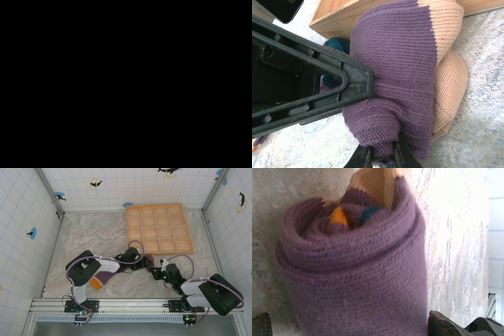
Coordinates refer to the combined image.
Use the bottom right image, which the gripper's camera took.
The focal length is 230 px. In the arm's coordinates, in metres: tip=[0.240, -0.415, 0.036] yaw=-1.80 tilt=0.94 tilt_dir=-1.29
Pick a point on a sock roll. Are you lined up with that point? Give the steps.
Sock roll: at (353, 251)
Going straight down, the gripper lands at: (349, 324)
Error right in the picture ~ -0.015 m
Error up in the picture ~ 0.033 m
Picture right, in the arm's axes = (cos(yaw), sin(yaw)) = (cos(-1.80), sin(-1.80)) = (-0.227, -0.974)
Picture up, in the arm's axes = (-sin(yaw), cos(yaw)) = (0.974, -0.227)
Move = error right * picture right + error up * picture up = -0.015 * (-0.227, -0.974) + 0.033 * (0.974, -0.227) = (0.036, 0.007) m
Goal = tip + move = (0.240, -0.415) + (0.036, 0.007) = (0.276, -0.408) m
Distance to move = sqrt(0.036**2 + 0.007**2) = 0.037 m
Lined up (within 0.02 m)? 0.037 >= 0.02, so no
